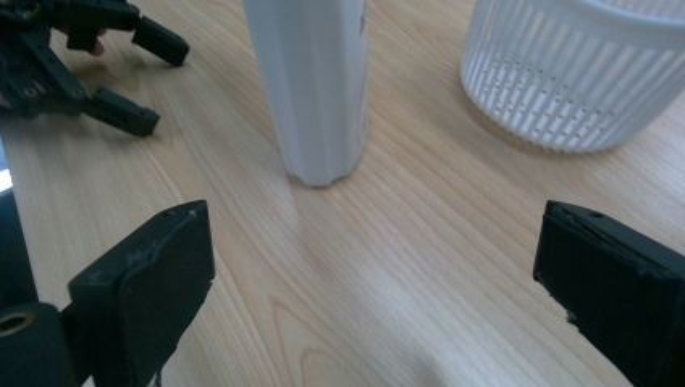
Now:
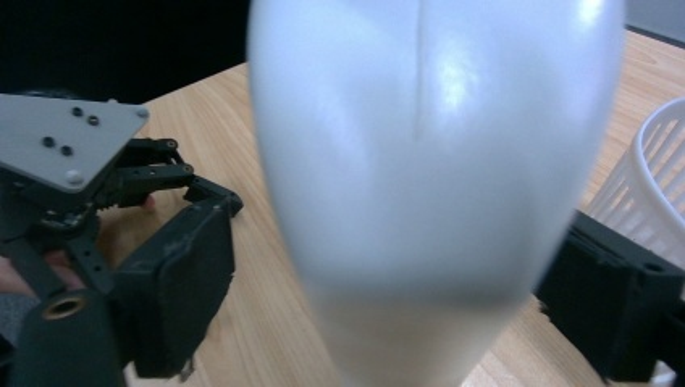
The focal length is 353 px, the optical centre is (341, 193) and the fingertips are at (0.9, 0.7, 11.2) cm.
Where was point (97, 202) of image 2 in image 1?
[45, 6]
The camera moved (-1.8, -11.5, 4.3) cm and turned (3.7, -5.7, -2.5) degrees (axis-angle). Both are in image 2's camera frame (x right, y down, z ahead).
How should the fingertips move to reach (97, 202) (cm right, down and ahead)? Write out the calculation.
Match in image 1: (45, 6)
Lens distortion: small
With the camera's turn undone = (45, 6) rotated by (-3.7, 5.7, 2.5) degrees = (115, 36)
Disparity in y = 36 - 202 = -166 px
Pixels from centre = 36 - 193 = -157 px
Depth = (focal length * move down - pixels from centre * move ahead) / disparity = (353 * (-11.5) - (-157) * 4.3) / (-166) = (-4059.5 - (-675.1)) / (-166) = -3384.4 / (-166) = 20.4 cm
Right of the camera ~ -14.3 cm
Down from the camera ~ 0.5 cm
From the fingertips = (right, down, depth) - fingertips = (-14.3, 0.5, 20.4) - (0.9, 0.7, 11.2) = (-15.2, -0.2, 9.2) cm
Between the fingers? no
